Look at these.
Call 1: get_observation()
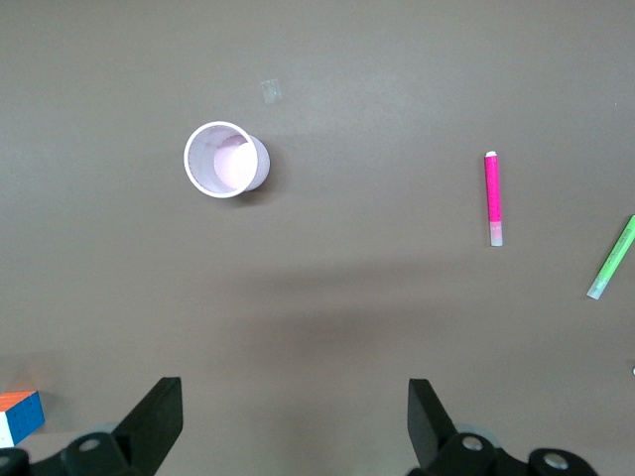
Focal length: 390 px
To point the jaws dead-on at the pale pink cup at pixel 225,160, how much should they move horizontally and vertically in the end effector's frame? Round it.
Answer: Left by 13cm, up by 15cm.
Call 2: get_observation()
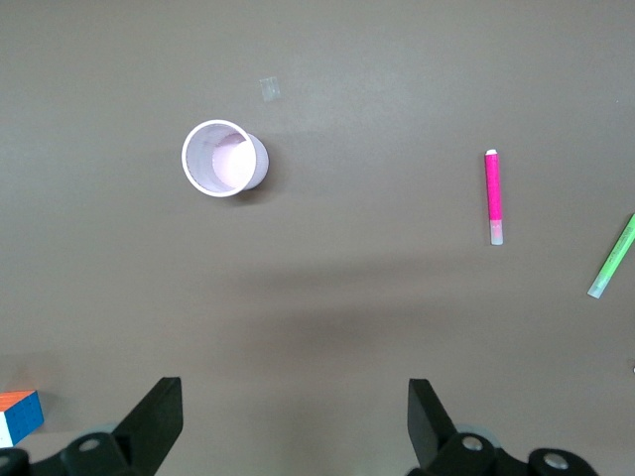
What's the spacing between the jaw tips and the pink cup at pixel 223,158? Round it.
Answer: 44cm.
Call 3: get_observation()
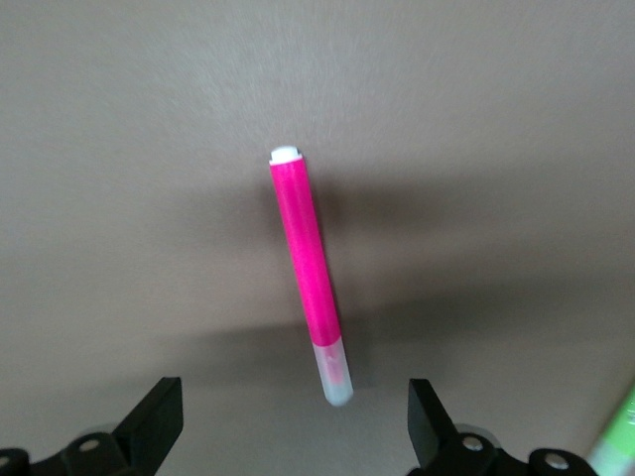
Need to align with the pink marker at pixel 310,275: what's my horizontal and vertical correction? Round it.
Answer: Right by 1cm, up by 4cm.
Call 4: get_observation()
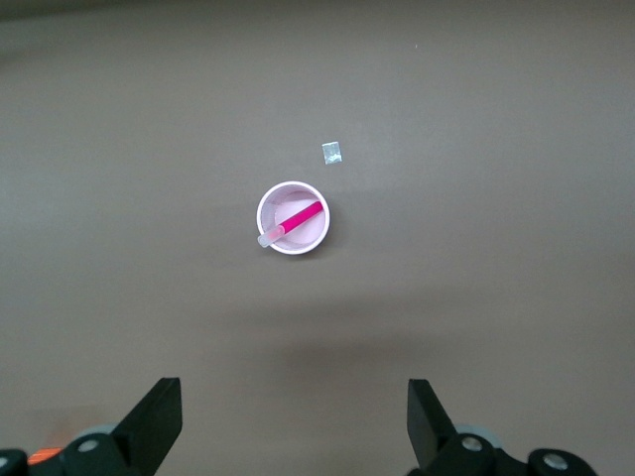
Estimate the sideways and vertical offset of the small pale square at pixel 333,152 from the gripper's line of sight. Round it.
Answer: Right by 3cm, up by 16cm.
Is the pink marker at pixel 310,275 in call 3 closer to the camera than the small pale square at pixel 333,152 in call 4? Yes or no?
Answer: Yes.
